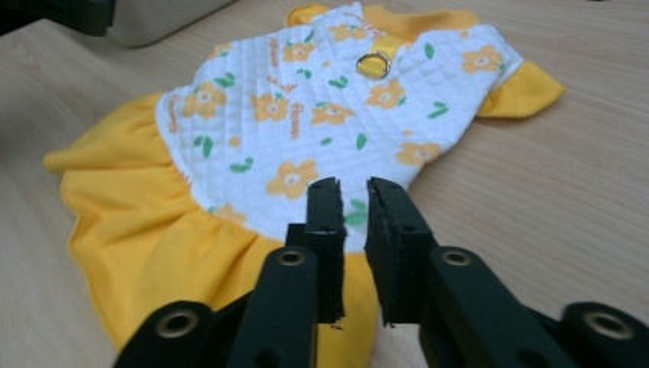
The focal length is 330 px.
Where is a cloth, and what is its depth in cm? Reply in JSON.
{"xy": [190, 172], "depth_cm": 20.6}
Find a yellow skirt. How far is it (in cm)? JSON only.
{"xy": [161, 253], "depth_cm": 17.1}
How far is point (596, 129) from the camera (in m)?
0.206
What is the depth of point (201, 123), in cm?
22.4
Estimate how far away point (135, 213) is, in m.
0.197
